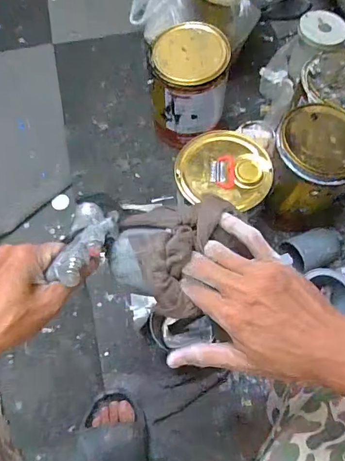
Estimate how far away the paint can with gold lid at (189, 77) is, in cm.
84.7
